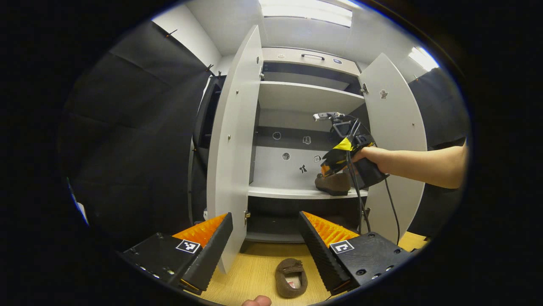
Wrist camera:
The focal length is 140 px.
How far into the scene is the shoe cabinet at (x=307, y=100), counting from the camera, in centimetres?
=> Roughly 57.6 centimetres
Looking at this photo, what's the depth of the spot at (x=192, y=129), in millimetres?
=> Roughly 928 millimetres
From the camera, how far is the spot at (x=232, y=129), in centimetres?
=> Roughly 21.8 centimetres
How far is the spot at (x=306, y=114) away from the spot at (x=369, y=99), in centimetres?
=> Roughly 36.4 centimetres
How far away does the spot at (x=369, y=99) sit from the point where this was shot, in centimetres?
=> Roughly 41.9 centimetres
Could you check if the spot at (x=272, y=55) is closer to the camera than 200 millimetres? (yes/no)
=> No
